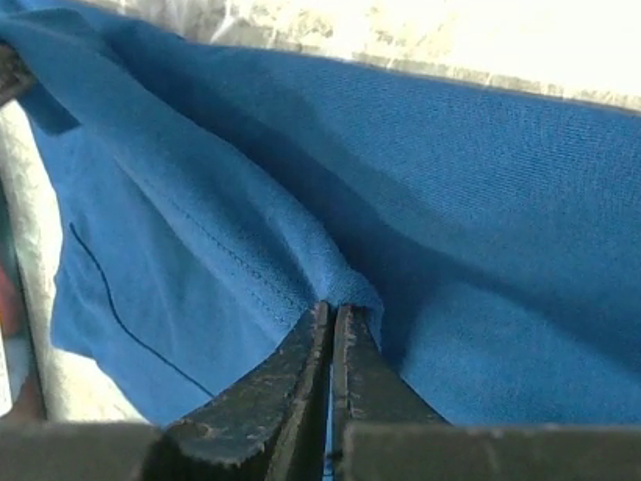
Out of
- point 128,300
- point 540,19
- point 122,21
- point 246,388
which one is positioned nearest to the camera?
point 246,388

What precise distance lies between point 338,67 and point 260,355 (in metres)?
0.112

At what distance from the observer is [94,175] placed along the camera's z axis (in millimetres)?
282

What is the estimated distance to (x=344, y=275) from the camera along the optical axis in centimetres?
15.9

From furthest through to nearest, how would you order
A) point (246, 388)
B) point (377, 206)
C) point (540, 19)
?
point (377, 206) → point (540, 19) → point (246, 388)

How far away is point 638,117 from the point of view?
11.9 cm

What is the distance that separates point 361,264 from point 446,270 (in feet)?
0.097

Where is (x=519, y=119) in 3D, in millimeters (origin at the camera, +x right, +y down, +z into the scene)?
(46, -28, 138)

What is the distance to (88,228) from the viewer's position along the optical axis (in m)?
0.307

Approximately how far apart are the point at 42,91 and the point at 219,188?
86 millimetres

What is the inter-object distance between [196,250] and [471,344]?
0.088 metres

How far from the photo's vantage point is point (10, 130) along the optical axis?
0.383m

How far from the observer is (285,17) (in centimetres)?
18.7

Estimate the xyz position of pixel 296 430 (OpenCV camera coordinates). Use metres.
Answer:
(-0.003, 0.024, 0.079)

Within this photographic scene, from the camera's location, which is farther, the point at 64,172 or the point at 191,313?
the point at 64,172

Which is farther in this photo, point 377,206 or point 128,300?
point 128,300

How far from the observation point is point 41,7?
28.0 centimetres

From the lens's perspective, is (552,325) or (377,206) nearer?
(552,325)

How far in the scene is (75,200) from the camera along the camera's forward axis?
0.308 m

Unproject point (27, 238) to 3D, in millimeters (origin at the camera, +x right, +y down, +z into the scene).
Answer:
(-197, -1, 423)

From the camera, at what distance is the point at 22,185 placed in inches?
15.65

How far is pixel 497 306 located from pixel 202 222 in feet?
0.290

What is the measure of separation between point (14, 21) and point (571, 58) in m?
0.184
